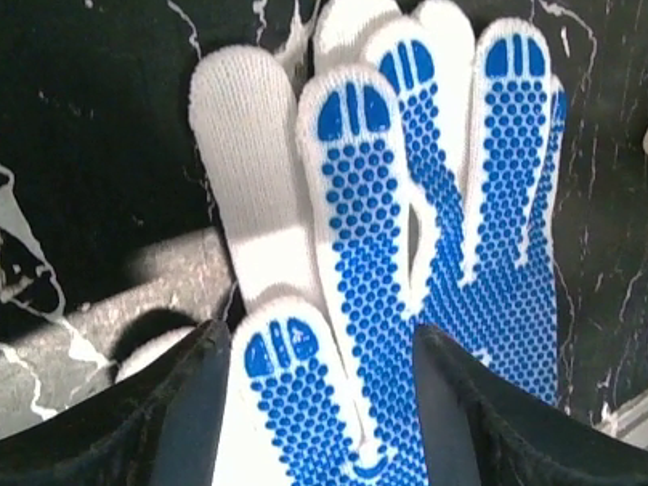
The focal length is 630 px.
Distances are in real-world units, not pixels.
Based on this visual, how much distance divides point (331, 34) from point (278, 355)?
0.088 m

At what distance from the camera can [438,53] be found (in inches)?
7.33

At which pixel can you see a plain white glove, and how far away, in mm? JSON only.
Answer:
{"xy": [249, 148], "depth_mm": 163}

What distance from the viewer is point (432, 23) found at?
18.1cm

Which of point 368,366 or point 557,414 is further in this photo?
point 368,366

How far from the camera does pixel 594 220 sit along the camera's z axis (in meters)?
0.266

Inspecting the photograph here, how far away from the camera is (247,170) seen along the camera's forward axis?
0.165m

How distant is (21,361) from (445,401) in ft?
0.341

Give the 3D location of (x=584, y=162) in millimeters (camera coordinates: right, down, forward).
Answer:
(103, -32, 250)

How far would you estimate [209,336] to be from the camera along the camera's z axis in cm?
13.0

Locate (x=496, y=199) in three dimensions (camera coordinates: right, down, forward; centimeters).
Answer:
(5.6, -1.4, 20.5)

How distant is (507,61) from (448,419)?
0.425 ft

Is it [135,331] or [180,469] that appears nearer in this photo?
[180,469]

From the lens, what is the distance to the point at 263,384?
0.178 metres

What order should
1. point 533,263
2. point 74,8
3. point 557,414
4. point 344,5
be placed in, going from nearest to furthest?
point 557,414 → point 74,8 → point 344,5 → point 533,263

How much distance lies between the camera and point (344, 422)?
0.627 feet

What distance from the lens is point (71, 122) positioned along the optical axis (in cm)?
14.1

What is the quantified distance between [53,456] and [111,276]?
91 mm
